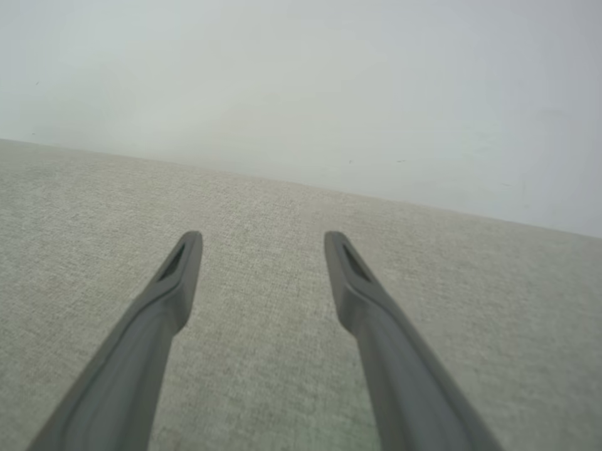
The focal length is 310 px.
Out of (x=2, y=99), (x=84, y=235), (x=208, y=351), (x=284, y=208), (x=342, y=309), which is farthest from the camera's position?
(x=2, y=99)

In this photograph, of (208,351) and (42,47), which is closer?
(208,351)

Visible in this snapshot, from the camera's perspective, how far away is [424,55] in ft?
1.30

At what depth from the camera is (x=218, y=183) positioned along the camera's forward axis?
288 mm

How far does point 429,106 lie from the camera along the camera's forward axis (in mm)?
423

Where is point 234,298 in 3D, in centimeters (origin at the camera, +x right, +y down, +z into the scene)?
(-3.4, 3.8, 15.4)

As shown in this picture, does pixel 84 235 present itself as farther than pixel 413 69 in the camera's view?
No

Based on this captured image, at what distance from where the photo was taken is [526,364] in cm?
14.7

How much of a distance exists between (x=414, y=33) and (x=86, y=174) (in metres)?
0.41

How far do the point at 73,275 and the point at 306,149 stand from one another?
39.0 centimetres

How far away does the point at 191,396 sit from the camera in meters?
0.11

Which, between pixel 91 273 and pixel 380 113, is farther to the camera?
pixel 380 113

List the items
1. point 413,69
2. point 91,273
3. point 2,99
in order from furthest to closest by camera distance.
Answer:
point 2,99 > point 413,69 > point 91,273

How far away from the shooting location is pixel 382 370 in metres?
0.07

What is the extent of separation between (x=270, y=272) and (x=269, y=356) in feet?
0.18

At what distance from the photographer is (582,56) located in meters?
0.36

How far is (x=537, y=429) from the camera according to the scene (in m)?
0.12

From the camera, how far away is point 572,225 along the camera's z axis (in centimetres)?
46.1

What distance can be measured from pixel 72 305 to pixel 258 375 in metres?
0.10

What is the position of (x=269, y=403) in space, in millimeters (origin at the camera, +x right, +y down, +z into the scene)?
(-12, 67, 113)

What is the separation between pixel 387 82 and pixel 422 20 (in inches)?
3.03

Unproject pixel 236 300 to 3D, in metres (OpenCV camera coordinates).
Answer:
(-0.033, 0.038, 0.152)

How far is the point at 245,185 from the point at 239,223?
87 millimetres
